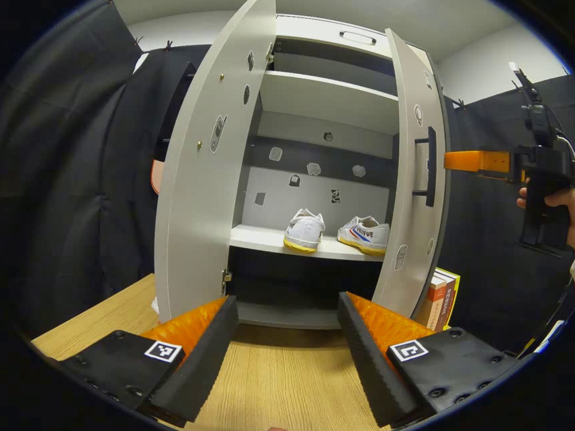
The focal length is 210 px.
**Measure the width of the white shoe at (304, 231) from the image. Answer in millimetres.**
68 mm

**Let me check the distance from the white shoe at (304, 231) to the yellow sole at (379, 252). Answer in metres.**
0.19 m

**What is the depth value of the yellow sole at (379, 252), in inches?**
17 in

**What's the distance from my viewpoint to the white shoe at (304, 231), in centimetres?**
41 cm

